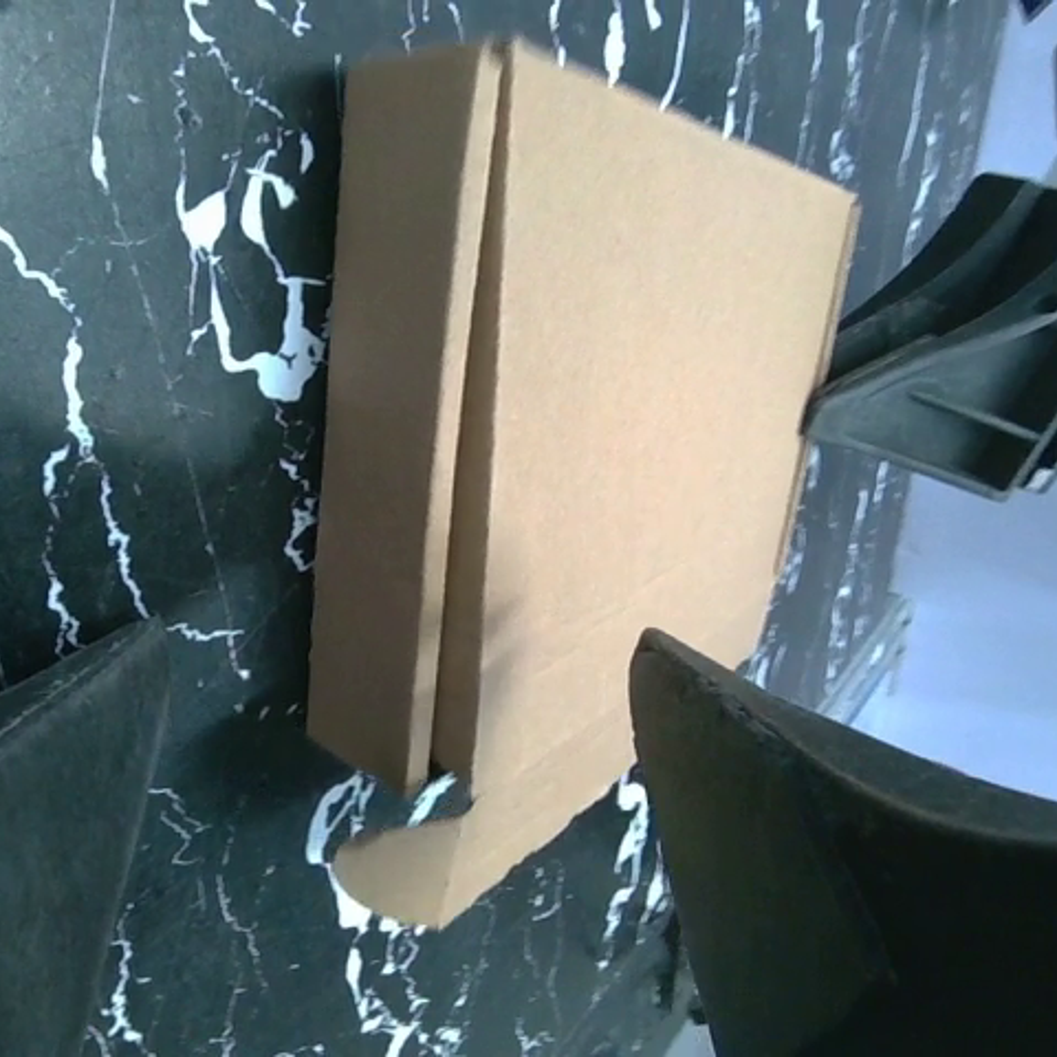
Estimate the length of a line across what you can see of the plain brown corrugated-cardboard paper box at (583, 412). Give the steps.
Physical span ~ 15.5 cm
Opposite edges: (556, 833), (604, 85)
Span in pixels = sqrt((604 - 556)**2 + (833 - 85)**2) = 750 px
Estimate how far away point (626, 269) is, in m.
0.169
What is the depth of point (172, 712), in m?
0.158
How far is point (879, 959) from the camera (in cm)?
7.0
